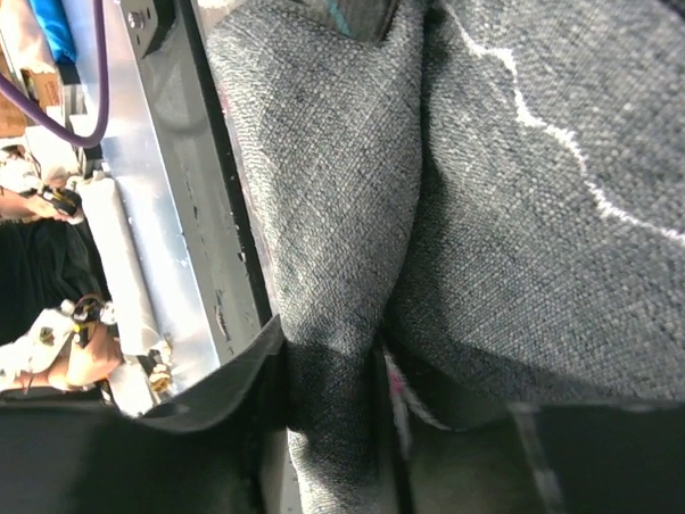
estimated 3D distance, point [484, 463] to point [241, 296]: 236 millimetres
farther from viewpoint point [241, 296] vs point [561, 172]: point [241, 296]
farther target (point [484, 463], point [348, 323]): point [348, 323]
Euclidean point [348, 323]–point [663, 91]: 75 millimetres
depth reading for point [370, 152]: 98 millimetres
point [512, 450]/point [663, 91] farther from lens: point [663, 91]
d(point [512, 450], point [370, 152]): 69 millimetres
